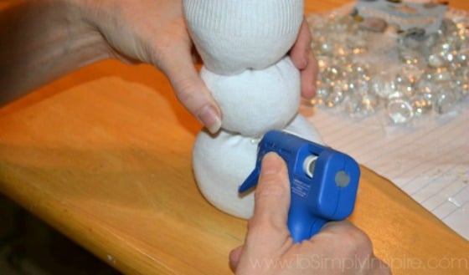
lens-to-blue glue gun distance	61.7 centimetres
